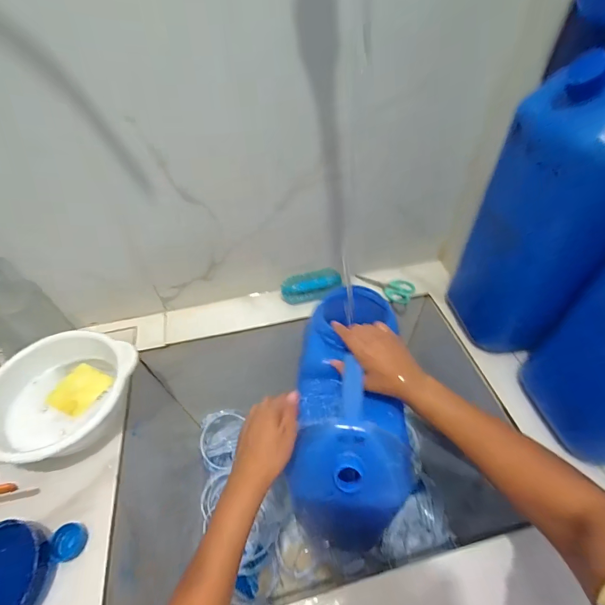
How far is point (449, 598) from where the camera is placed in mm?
395

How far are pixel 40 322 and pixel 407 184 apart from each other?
0.682 meters

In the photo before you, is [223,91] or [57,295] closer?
[223,91]

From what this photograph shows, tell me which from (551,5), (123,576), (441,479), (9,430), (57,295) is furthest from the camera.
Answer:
(441,479)

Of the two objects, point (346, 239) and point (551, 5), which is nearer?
point (551, 5)

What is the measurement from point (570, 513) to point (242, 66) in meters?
0.601

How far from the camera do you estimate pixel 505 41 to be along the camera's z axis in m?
0.462

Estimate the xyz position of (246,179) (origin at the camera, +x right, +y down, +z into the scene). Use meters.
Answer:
(-0.088, -0.192, 0.540)

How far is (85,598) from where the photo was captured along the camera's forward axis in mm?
413

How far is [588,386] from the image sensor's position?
0.437 metres

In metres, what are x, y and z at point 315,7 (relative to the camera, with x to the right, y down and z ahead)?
(0.015, -0.347, 0.407)

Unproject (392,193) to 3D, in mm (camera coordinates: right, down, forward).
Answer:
(166, -202, 640)

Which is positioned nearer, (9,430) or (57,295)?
(9,430)

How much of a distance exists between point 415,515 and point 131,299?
2.523 feet

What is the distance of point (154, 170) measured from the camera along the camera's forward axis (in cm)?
49.6

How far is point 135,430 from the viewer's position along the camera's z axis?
0.579 metres

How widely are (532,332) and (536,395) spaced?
10.0 centimetres

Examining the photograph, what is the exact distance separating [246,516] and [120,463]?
27.3 centimetres

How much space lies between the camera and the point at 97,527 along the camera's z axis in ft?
1.490

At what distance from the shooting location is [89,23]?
382mm

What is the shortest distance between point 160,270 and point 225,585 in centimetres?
48.6

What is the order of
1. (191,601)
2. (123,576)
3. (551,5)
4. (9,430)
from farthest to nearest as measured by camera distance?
(9,430)
(123,576)
(551,5)
(191,601)

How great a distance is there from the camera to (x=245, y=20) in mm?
417
